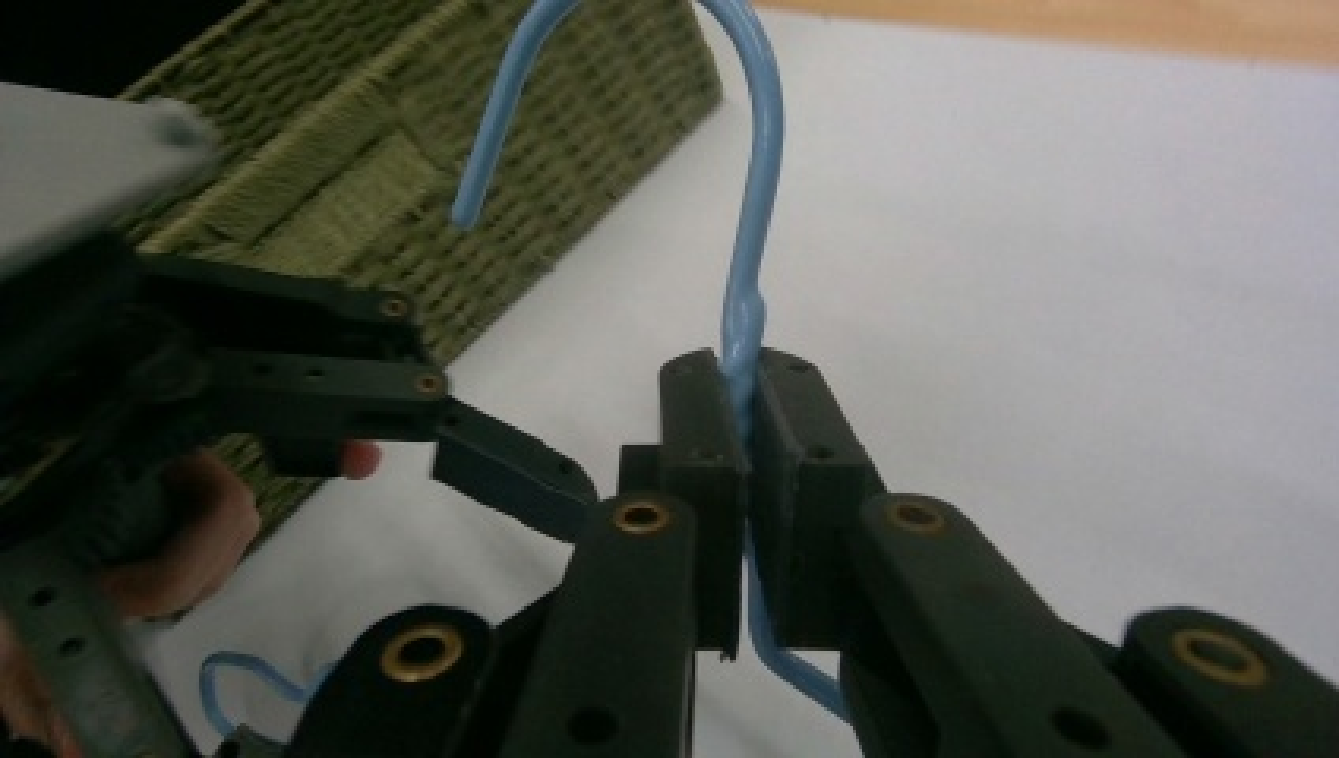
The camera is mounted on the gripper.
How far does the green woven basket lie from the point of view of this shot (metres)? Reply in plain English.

Somewhere near 0.266 metres.

